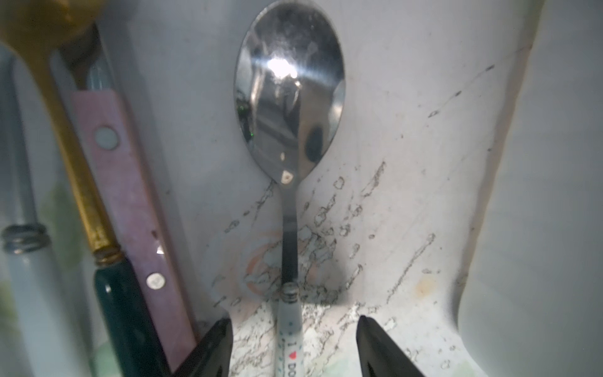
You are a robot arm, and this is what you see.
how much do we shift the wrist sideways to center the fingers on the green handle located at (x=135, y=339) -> 5.4 centimeters to the left
